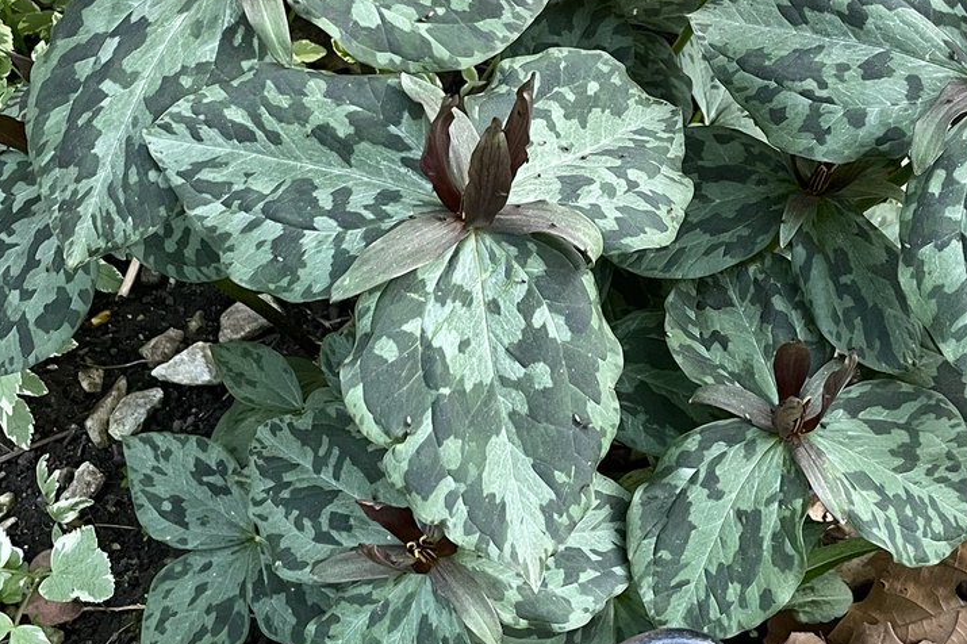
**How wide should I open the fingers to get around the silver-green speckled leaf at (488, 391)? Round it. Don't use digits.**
Eight centimetres

